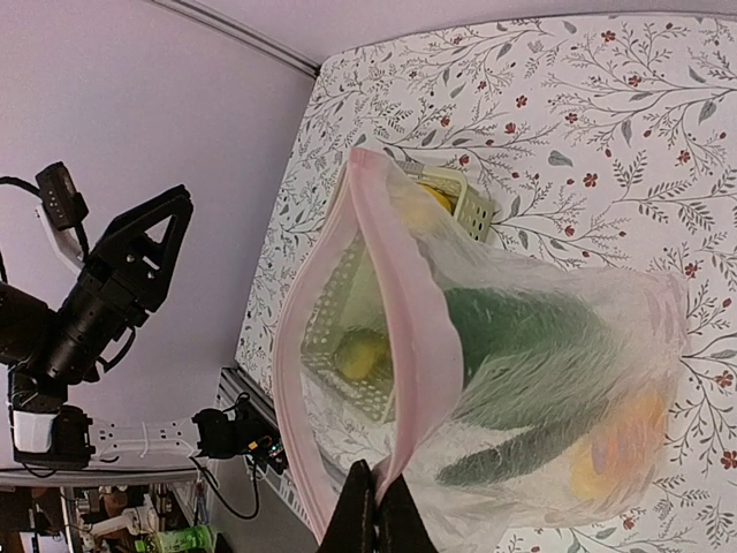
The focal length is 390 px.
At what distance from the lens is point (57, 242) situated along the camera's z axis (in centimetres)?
23.5

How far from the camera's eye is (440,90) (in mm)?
530

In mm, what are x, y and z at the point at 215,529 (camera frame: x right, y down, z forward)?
(-404, 665, 822)

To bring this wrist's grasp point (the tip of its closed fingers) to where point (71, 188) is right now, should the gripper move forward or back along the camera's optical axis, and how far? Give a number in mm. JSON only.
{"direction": "forward", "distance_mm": 149}

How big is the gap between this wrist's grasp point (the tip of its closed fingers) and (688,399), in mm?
338

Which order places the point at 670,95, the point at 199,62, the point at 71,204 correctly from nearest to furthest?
the point at 71,204 < the point at 670,95 < the point at 199,62

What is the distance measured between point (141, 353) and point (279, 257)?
366 mm

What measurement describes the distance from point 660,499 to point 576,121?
0.406 meters

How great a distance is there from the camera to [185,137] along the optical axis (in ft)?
2.276

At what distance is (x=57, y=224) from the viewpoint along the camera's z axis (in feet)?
0.767

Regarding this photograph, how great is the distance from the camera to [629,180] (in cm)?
33.2

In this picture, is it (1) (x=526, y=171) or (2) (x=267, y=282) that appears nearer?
(1) (x=526, y=171)

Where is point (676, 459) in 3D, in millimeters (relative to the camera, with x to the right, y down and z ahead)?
(282, 170, 257)

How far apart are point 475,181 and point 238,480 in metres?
0.766

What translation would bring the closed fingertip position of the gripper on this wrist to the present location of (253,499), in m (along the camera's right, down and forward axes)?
(-0.246, 0.419, 0.614)

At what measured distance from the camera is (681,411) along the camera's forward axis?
0.265 metres

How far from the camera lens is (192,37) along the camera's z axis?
0.638 m

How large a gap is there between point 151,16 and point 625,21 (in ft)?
2.614

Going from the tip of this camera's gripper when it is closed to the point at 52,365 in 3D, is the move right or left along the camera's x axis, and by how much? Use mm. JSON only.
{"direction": "left", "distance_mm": 273}

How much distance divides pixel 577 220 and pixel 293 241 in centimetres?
51.0

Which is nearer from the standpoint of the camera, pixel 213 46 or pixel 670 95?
pixel 670 95

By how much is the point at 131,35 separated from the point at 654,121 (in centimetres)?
84.4

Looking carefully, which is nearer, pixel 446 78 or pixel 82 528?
pixel 446 78

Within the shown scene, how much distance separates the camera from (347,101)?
68.5cm

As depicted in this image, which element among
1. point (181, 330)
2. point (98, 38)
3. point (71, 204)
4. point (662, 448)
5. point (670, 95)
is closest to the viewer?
point (71, 204)

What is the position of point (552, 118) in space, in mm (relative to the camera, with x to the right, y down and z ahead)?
(212, -183, 401)

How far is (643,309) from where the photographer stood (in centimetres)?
20.8
